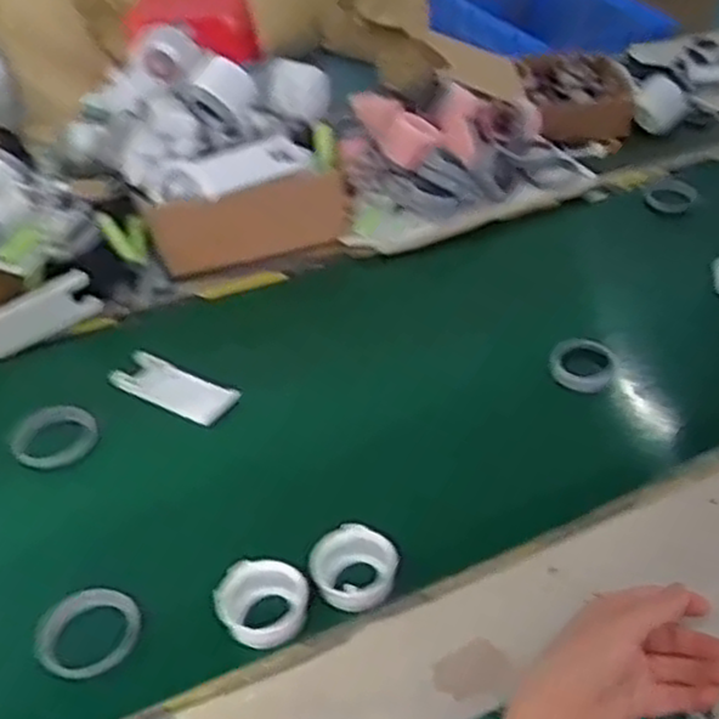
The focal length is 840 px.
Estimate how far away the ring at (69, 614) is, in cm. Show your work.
Opposite edges: (35, 630), (141, 630)
Real size ≈ 6.9 cm
Size in the image = 141 - 35 = 106 px
Depth = focal length · real size / size in the image = 840 · 6.9 / 106 = 54.7 cm
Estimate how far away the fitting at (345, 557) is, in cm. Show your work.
Opposite edges: (308, 568), (398, 568)
Real size ≈ 6.3 cm
Size in the image = 398 - 308 = 90 px
Depth = focal length · real size / size in the image = 840 · 6.3 / 90 = 58.8 cm
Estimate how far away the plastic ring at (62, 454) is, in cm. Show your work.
Opposite edges: (9, 437), (99, 437)
Real size ≈ 7.3 cm
Size in the image = 99 - 9 = 90 px
Depth = focal length · real size / size in the image = 840 · 7.3 / 90 = 68.1 cm
